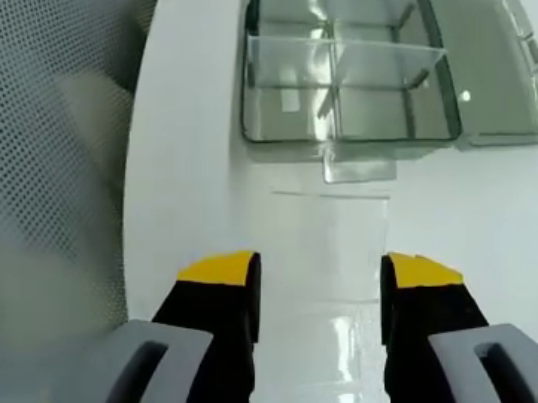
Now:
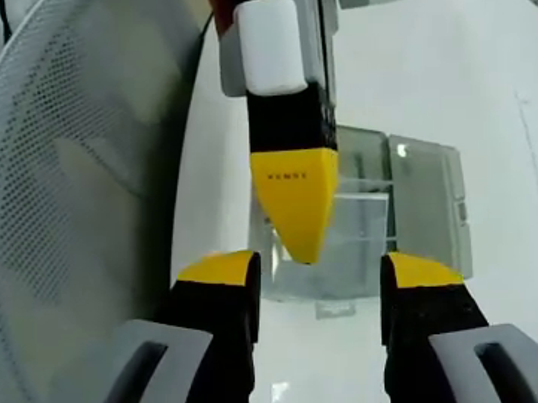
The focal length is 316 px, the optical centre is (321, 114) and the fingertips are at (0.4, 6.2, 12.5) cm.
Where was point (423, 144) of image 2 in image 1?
out of view
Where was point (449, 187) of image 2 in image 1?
[508, 21]
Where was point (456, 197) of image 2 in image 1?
[521, 35]
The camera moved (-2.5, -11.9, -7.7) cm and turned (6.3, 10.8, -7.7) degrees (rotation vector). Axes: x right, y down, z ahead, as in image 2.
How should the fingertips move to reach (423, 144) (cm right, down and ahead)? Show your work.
Same point in image 1: out of view, so can't triangulate
Depth by eye ≈ 34.3 cm
Right of the camera ≈ 11.6 cm
Down from the camera ≈ 3.3 cm
From the fingertips = (right, down, depth) − fingertips = (11.6, 3.3, 34.3) − (0.4, 6.2, 12.5) = (11.2, -2.9, 21.8) cm
Would closing now pinch that exact spot? no
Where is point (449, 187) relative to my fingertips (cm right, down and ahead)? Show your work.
Same point in image 1: (508, 21)
Lens distortion: too large to triangulate
Depth by eye ≈ 34.4 cm
Right of the camera ≈ 15.0 cm
Down from the camera ≈ 8.6 cm
From the fingertips = (right, down, depth) − fingertips = (15.0, 8.6, 34.4) − (0.4, 6.2, 12.5) = (14.6, 2.4, 21.9) cm
Would closing now pinch that exact spot? no
